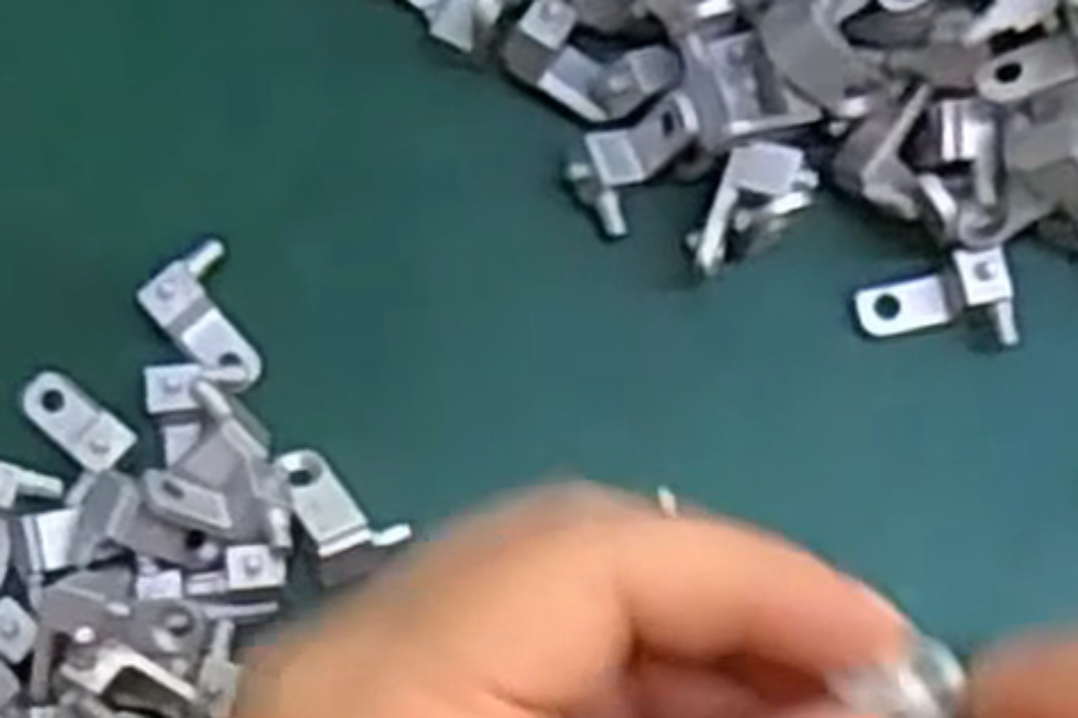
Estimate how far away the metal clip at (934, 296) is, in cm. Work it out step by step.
Edges: (851, 310), (1015, 295)
Physical span ≈ 2.8 cm
Span in the image = sqrt((1015 - 851)^2 + (310 - 295)^2) = 165 px
Focal length ≈ 1770 px
Depth = focal length * physical span / span in the image = 1770 * 2.8 / 165 = 30.0 cm
